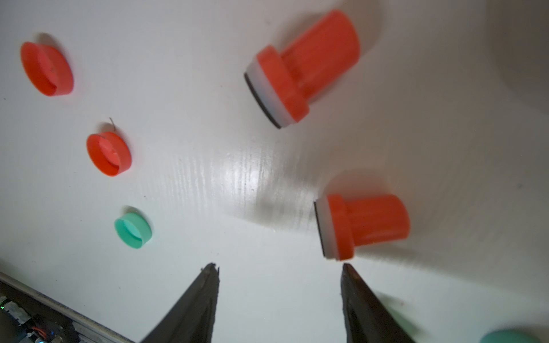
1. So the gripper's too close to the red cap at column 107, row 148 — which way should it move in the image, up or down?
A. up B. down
B
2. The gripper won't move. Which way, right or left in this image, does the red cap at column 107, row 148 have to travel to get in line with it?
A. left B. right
B
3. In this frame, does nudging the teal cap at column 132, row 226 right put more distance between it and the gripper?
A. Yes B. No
B
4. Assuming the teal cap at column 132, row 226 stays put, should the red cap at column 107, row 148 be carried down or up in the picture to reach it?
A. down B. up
A
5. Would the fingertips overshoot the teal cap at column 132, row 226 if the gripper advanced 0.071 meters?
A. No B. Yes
B
